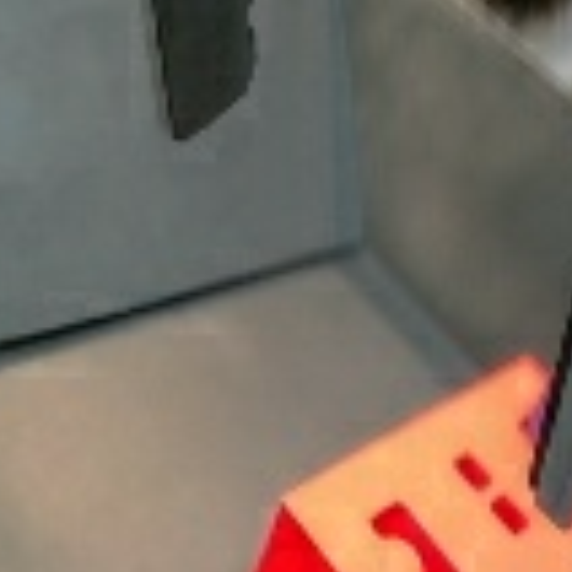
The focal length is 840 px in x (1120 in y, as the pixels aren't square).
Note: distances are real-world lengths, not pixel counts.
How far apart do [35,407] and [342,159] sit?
0.302 metres

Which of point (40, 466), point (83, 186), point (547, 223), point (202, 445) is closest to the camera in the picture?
point (40, 466)

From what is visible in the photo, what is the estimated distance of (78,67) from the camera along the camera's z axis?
47.9 cm

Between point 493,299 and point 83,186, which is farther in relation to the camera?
point 493,299

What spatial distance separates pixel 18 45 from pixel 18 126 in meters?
0.033

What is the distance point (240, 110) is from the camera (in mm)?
566

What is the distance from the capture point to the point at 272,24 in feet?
1.973

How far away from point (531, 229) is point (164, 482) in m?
0.295

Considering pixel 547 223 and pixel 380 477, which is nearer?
pixel 380 477

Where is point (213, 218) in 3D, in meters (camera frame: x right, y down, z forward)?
(-0.045, -0.030, 0.537)

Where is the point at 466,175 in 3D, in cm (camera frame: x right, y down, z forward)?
(12.8, -5.7, 59.8)

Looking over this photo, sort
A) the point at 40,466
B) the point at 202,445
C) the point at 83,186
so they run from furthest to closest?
1. the point at 83,186
2. the point at 202,445
3. the point at 40,466

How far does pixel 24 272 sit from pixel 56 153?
5.4cm

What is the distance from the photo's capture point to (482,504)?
0.407m

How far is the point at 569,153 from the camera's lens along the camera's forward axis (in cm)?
55.8

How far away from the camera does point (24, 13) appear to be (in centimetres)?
45.9

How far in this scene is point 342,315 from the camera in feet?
1.875

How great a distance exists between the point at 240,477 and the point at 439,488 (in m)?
0.103

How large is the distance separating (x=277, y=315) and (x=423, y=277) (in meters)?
0.128

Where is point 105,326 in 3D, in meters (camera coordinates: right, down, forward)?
(-0.099, 0.018, 0.471)

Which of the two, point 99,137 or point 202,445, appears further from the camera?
point 99,137

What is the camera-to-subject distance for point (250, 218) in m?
0.560

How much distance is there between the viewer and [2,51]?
0.448 meters
